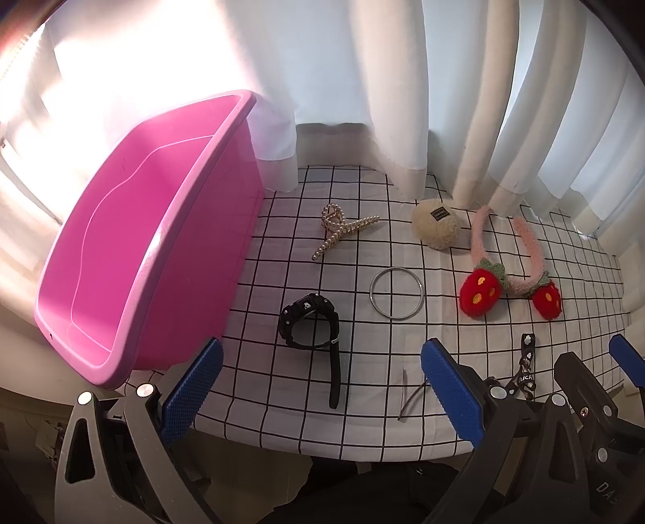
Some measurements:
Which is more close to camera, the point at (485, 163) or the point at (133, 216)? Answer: the point at (485, 163)
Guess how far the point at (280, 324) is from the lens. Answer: 26.3 cm
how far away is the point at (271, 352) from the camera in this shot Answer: 29.1 cm
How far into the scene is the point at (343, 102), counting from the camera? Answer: 31.4 cm
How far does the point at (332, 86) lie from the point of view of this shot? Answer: 29.3 cm
